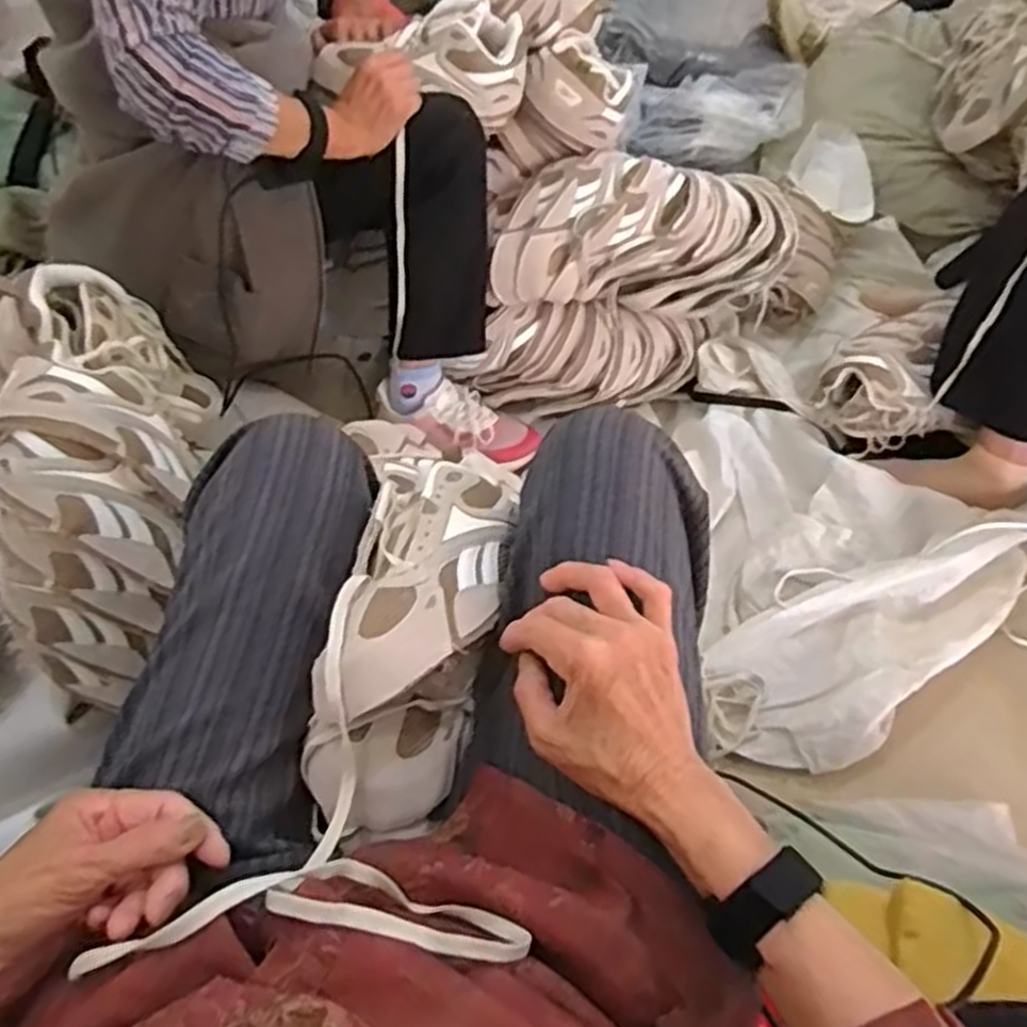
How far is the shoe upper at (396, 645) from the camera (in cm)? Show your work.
Endpoints: (446, 461), (362, 830)
Actual size ≈ 23.9 cm
Size in pixels = √((446 − 362)² + (830 − 461)²) = 378 px
Focal length ≈ 820 px
Distance from the camera = focal length × actual size ÷ size in pixels = 820 × 23.9 ÷ 378 = 51.8 cm
